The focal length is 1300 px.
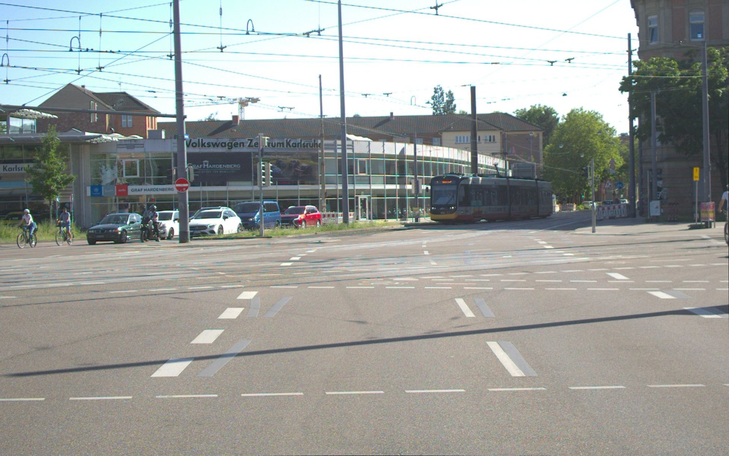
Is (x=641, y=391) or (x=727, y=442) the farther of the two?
(x=641, y=391)

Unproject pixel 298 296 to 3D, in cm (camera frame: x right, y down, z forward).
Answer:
(-103, 119, 2119)

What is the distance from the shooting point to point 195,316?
18.2 meters

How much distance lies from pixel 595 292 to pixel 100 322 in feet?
29.2

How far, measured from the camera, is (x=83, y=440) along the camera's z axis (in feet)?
28.7

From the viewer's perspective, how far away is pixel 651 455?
812cm

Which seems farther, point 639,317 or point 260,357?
point 639,317

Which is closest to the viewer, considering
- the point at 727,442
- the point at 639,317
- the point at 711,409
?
the point at 727,442

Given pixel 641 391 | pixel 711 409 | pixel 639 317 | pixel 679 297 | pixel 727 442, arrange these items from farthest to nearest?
1. pixel 679 297
2. pixel 639 317
3. pixel 641 391
4. pixel 711 409
5. pixel 727 442

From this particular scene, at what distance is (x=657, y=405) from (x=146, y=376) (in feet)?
15.6

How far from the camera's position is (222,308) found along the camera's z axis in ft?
63.0

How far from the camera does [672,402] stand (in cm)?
1044

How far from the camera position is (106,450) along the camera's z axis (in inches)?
328

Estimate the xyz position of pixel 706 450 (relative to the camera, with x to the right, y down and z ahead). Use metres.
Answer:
(2.22, 1.45, 8.39)

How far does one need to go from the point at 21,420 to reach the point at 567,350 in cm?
669

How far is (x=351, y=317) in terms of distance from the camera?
59.0ft

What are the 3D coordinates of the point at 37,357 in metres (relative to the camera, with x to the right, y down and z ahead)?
(-3.42, 1.40, 13.71)

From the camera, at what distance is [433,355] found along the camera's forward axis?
45.1ft

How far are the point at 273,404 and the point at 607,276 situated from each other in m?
16.4

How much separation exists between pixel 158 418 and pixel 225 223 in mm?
54066

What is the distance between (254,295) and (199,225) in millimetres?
33897

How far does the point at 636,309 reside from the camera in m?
19.1

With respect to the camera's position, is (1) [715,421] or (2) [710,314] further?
(2) [710,314]
